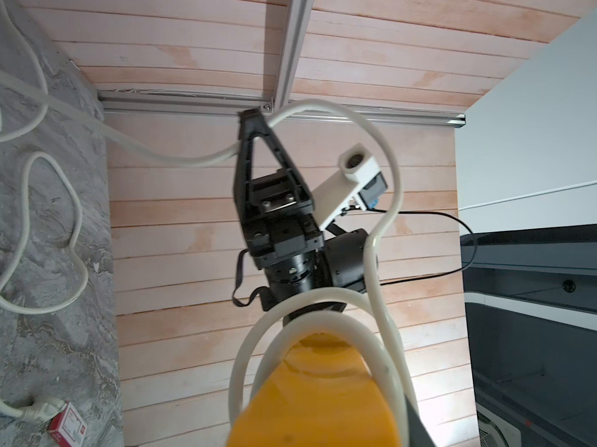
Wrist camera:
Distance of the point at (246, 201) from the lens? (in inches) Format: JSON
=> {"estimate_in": 9.7}
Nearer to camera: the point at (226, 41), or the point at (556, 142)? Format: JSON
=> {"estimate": "point at (226, 41)"}
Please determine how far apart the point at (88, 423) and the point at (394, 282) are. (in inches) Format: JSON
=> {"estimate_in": 27.6}
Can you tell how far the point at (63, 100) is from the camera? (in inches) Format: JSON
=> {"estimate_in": 20.7}
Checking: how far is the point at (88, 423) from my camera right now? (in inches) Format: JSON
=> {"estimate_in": 19.9}
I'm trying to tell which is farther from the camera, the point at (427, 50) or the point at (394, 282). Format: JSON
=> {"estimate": "point at (394, 282)"}
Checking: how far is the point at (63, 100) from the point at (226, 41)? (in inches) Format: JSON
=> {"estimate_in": 10.7}
